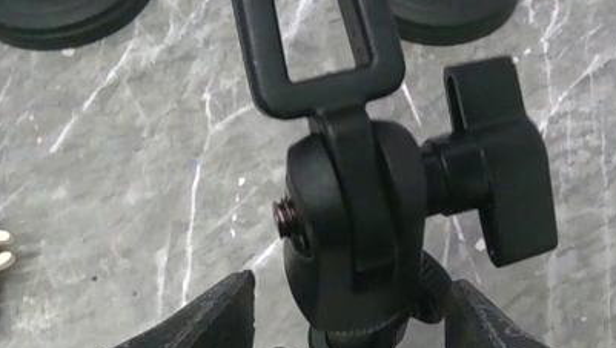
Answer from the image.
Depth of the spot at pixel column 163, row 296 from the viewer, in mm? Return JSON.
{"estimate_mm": 323}
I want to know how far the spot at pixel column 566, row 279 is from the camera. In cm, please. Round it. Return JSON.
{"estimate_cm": 32}
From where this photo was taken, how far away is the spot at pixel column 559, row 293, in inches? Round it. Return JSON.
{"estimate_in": 12}
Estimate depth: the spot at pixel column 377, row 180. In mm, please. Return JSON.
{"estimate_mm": 89}
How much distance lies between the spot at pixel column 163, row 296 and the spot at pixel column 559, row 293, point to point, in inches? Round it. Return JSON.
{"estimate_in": 8}
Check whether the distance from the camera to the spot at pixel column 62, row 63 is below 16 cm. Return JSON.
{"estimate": false}
